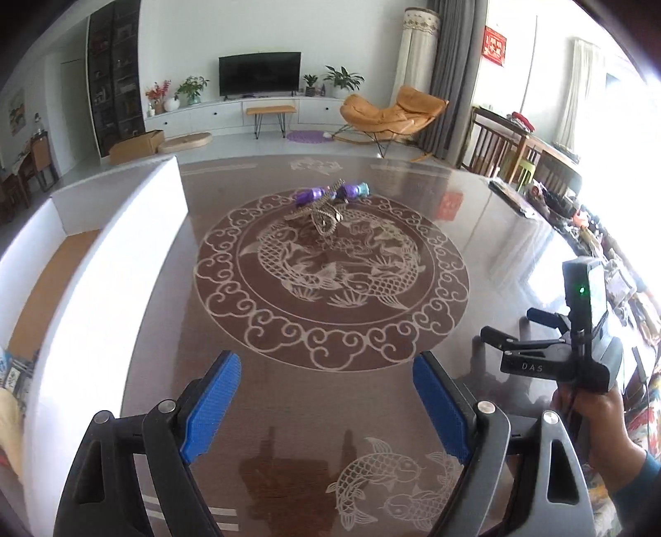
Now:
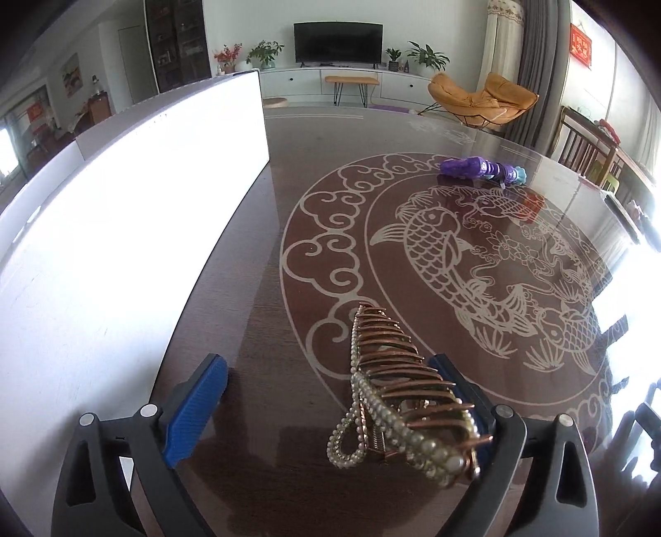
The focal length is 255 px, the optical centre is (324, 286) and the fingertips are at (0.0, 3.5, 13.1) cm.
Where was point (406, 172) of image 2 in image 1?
[271, 207]
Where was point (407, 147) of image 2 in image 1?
[279, 187]
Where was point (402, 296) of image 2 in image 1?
[252, 278]
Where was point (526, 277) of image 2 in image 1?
[342, 257]
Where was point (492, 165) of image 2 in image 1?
[324, 192]
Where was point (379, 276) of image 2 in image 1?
[241, 270]
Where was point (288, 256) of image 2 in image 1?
[198, 267]
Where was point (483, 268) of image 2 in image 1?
[307, 257]
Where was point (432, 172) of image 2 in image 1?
[291, 203]
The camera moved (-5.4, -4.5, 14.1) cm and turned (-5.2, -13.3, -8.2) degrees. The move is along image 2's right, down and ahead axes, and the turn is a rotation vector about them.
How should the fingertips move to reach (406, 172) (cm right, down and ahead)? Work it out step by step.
Same point in image 1: (271, 207)
Lens distortion: too large to triangulate
Depth: about 22.2 cm
Right of the camera: about 8.0 cm
Down from the camera: about -11.1 cm
From the fingertips = (right, down, depth) - fingertips = (8.0, -11.1, 22.2) - (0.0, 3.5, 13.1) = (8.0, -14.6, 9.1) cm
If I closed now, would that point be between the fingertips? no
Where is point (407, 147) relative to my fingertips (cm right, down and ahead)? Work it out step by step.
Same point in image 1: (279, 187)
Lens distortion: too large to triangulate
Depth: about 26.2 cm
Right of the camera: about 10.0 cm
Down from the camera: about -16.7 cm
From the fingertips = (right, down, depth) - fingertips = (10.0, -16.7, 26.2) - (0.0, 3.5, 13.1) = (10.0, -20.2, 13.1) cm
If I closed now, would that point be between the fingertips? no
